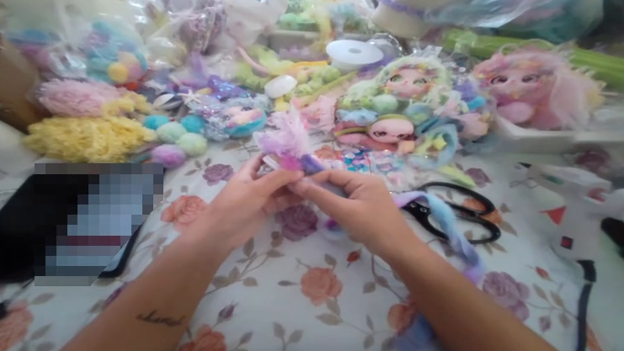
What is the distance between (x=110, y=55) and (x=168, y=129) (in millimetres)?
146

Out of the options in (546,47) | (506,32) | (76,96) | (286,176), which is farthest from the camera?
(506,32)

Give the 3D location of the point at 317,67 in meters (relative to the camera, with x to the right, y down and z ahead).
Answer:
(0.007, -0.221, 0.390)

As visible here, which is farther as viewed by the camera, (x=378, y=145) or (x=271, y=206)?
(x=378, y=145)

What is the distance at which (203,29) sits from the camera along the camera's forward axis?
414 millimetres

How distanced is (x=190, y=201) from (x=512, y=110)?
436 millimetres

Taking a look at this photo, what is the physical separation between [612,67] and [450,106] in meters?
0.317

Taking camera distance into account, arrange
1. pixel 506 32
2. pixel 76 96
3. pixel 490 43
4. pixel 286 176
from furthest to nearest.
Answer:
1. pixel 506 32
2. pixel 490 43
3. pixel 76 96
4. pixel 286 176

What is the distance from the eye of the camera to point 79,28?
0.997 ft

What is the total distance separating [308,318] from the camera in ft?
0.817

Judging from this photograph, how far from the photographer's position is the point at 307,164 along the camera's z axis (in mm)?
259

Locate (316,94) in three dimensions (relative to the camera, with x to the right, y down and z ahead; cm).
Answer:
(0.6, -15.9, 38.1)

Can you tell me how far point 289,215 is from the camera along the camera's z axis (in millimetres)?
308

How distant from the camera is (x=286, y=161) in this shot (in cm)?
25.4

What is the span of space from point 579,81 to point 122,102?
54.9 cm

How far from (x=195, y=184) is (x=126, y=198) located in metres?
0.135

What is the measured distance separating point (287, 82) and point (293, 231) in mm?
281

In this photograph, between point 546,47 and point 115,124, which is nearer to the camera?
point 115,124

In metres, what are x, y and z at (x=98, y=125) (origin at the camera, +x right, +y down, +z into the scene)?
(-0.243, -0.076, 0.277)

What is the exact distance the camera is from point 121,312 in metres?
0.186

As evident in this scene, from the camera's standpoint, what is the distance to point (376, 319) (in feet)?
0.844

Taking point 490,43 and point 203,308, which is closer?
point 203,308

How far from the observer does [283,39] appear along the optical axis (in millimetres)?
477
